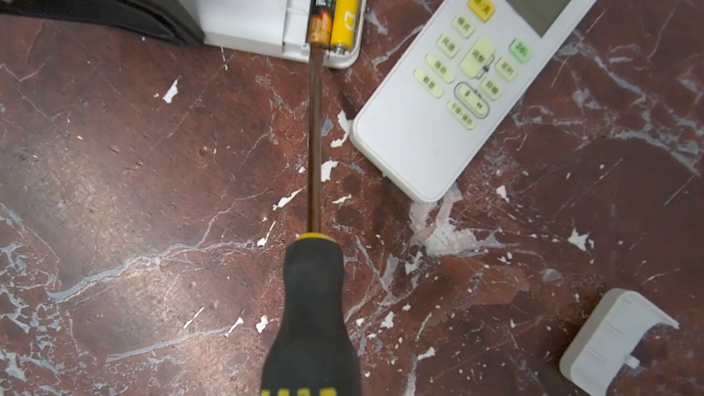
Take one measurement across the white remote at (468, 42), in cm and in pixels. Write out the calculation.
Real size ≈ 5.4 cm
Edges: (433, 14), (526, 87)
Size in pixels = √((526 - 433)² + (87 - 14)²) = 118 px
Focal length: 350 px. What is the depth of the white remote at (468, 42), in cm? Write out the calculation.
Depth = focal length × real size / size in pixels = 350 × 5.4 / 118 = 16.0 cm
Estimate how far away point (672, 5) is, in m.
0.181
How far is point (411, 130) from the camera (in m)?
0.164
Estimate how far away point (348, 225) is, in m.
0.184
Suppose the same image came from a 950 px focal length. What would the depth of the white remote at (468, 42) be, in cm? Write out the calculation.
Depth = focal length × real size / size in pixels = 950 × 5.4 / 118 = 43.5 cm
